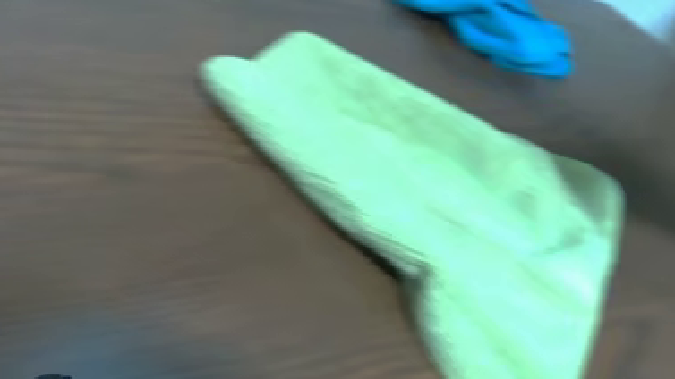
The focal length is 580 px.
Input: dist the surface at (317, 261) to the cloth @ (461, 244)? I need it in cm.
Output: Roughly 10.2 cm in a straight line.
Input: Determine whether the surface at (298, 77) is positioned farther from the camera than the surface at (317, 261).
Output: Yes.
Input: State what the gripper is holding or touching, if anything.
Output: Nothing that can be seen
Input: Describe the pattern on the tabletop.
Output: The surface has streaky, wood-like grain running across it.
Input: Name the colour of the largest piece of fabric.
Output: Light green
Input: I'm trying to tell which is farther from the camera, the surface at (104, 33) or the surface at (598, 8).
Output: the surface at (598, 8)
